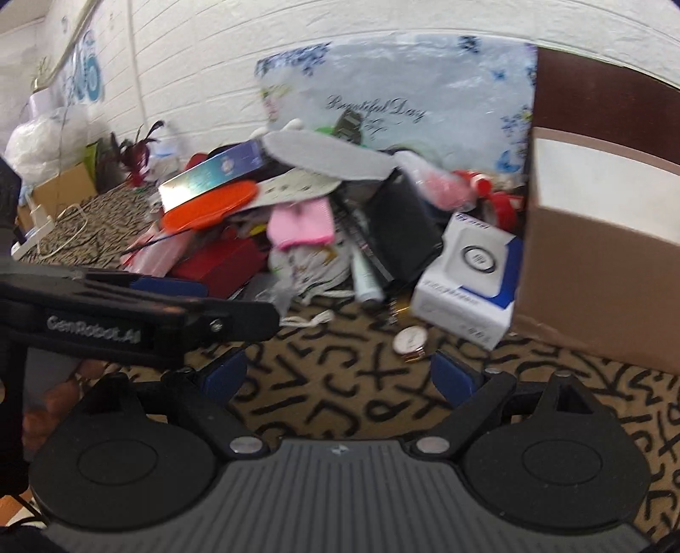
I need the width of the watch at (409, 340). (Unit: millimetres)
26 millimetres.
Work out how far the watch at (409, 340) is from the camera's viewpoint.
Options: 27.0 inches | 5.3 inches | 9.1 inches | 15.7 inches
9.1 inches
